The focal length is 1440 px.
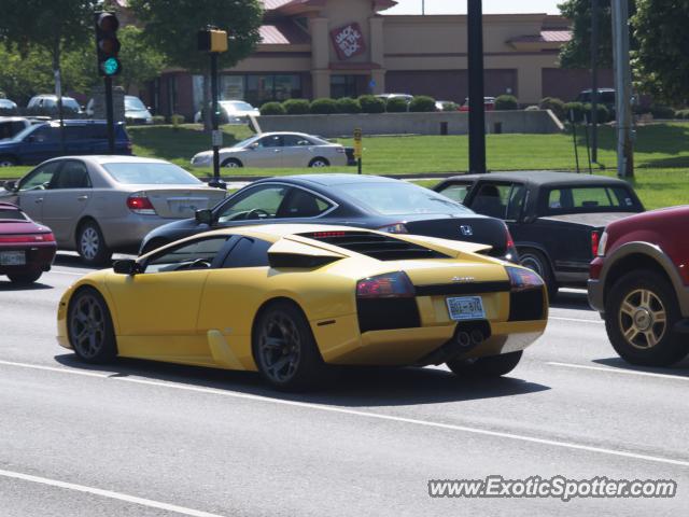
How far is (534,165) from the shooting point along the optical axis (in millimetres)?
46000

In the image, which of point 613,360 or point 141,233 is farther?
point 141,233

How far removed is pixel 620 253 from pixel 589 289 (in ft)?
1.88

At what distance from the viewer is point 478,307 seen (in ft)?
34.3

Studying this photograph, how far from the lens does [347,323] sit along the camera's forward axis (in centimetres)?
1004

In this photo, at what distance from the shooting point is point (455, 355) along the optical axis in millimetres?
10469

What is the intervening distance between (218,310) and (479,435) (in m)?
2.80

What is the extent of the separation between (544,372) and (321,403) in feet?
8.15

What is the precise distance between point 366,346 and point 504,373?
1790 mm

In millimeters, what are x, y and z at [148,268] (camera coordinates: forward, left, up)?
(12000, 1640, -85)

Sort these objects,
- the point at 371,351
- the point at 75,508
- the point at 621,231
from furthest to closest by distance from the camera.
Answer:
the point at 621,231 > the point at 371,351 > the point at 75,508

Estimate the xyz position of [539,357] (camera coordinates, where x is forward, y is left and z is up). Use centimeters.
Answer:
(1287, -175, -88)

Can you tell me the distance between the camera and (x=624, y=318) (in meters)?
12.4

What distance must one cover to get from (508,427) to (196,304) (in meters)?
3.04

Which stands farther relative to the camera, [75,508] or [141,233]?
[141,233]

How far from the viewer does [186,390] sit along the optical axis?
10.9m

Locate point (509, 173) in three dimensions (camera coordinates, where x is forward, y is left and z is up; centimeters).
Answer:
(1803, -207, 106)

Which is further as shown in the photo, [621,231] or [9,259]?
[9,259]

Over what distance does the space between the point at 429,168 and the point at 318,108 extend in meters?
22.4

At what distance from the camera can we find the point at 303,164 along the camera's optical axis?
47.7m

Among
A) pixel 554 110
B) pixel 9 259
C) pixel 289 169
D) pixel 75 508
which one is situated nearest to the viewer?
pixel 75 508

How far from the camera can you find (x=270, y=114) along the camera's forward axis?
6719 centimetres

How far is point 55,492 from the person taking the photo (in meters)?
7.55
